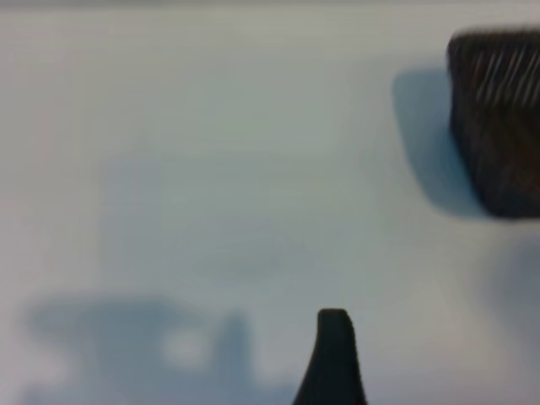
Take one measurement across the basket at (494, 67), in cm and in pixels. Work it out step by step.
Physical size ≈ 18.3 cm
Edges: (493, 33), (493, 213)
Apparent size = 213 − 33 = 180 px
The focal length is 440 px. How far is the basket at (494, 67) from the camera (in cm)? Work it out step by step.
Distance = focal length × physical size / apparent size = 440 × 18.3 / 180 = 44.7 cm
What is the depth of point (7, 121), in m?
0.45
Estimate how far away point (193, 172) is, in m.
0.42
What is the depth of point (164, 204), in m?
0.40
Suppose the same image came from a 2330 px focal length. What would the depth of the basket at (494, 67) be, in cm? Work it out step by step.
Distance = focal length × physical size / apparent size = 2330 × 18.3 / 180 = 236.9 cm
